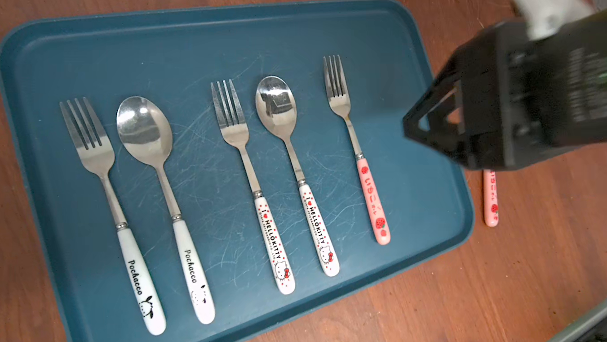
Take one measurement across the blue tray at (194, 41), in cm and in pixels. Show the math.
Physical span ≈ 27.2 cm
Edge pixels: (197, 8), (284, 324)
Span in the image = √((284 - 197)² + (324 - 8)²) = 328 px
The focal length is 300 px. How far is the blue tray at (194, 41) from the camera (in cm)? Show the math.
Depth = focal length · physical span / span in the image = 300 · 27.2 / 328 = 24.9 cm
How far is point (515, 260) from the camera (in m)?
0.36
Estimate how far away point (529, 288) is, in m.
0.36
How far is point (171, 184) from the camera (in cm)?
24.9
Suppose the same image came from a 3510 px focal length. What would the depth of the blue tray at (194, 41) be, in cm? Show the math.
Depth = focal length · physical span / span in the image = 3510 · 27.2 / 328 = 291.1 cm
